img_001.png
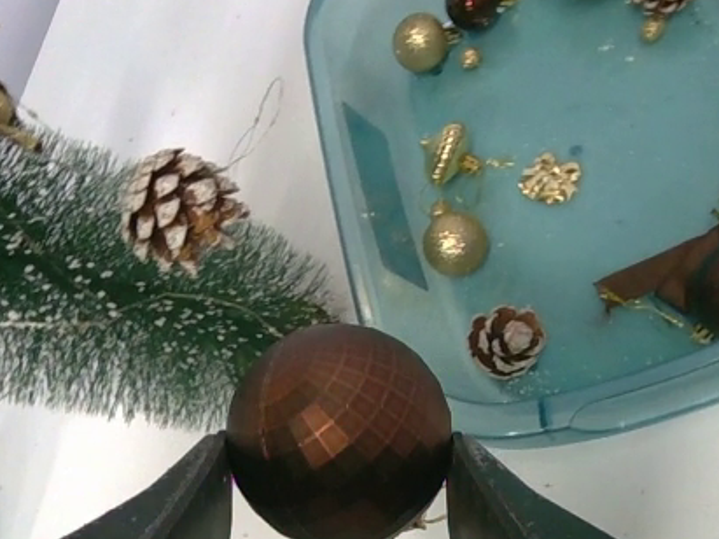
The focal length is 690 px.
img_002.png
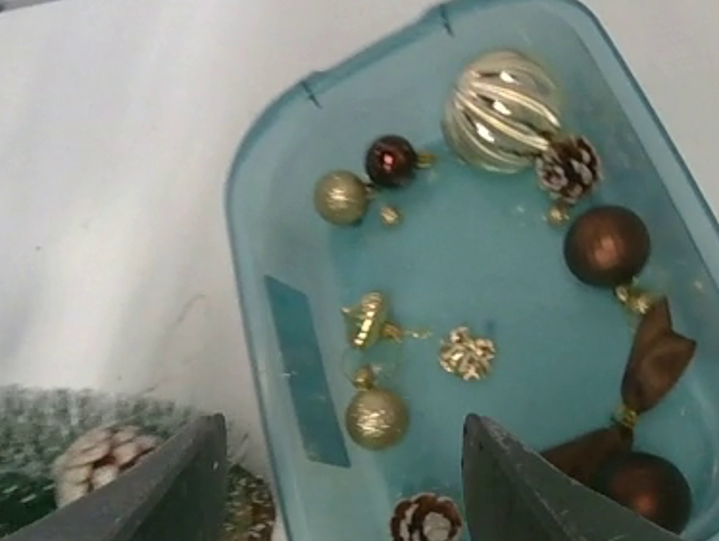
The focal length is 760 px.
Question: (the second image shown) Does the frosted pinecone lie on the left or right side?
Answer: Left.

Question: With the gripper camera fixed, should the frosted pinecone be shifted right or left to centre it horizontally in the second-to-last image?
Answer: Right.

